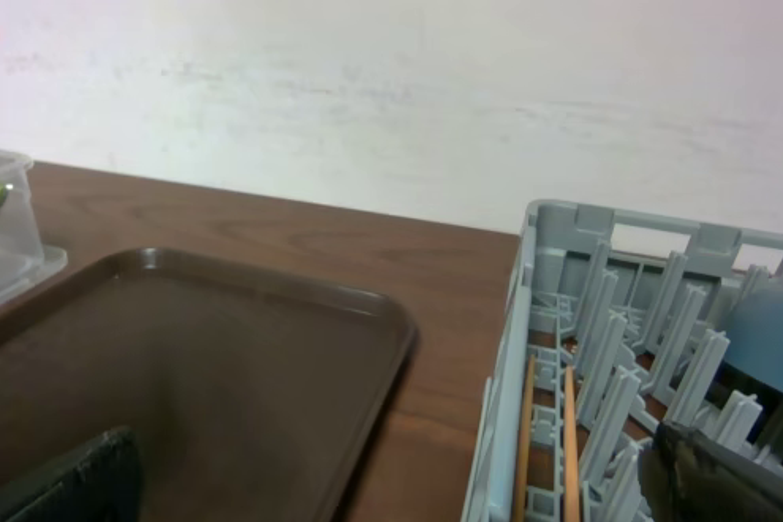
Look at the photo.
How far to go forward till I'm level with the brown serving tray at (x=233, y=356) in inches? Answer in JSON. Answer: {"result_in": 10}
Does the brown serving tray lie left or right of the jaws? Answer in JSON. Answer: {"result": "left"}
